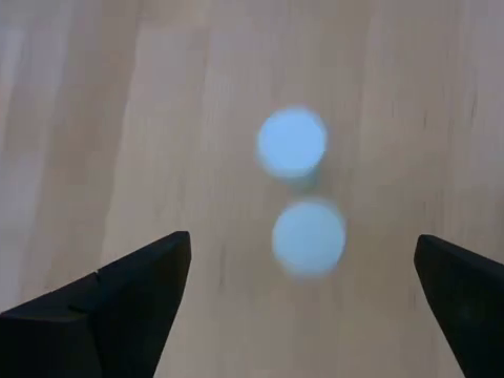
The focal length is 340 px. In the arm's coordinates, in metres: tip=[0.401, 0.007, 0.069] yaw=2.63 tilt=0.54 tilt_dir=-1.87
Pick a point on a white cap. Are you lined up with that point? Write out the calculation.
White cap: pixel (308, 232)
Where the gripper would land: (306, 251)
Offset right in the picture ≈ 0.001 m
Offset up in the picture ≈ 0.007 m
Picture right, in the arm's axes = (cos(yaw), sin(yaw)) = (cos(2.63), sin(2.63)) = (-0.872, 0.490)
Picture up, in the arm's axes = (-sin(yaw), cos(yaw)) = (-0.490, -0.872)
Move = offset right × picture right + offset up × picture up = 0.001 × (-0.872, 0.490) + 0.007 × (-0.490, -0.872) = (-0.004, -0.006) m
Goal = tip + move = (0.401, 0.007) + (-0.004, -0.006) = (0.397, 0.001) m
Length of the move = √((-0.004)² + (-0.006)²) = 0.007 m
Lined up (within 0.02 m)? 0.007 < 0.02, so yes
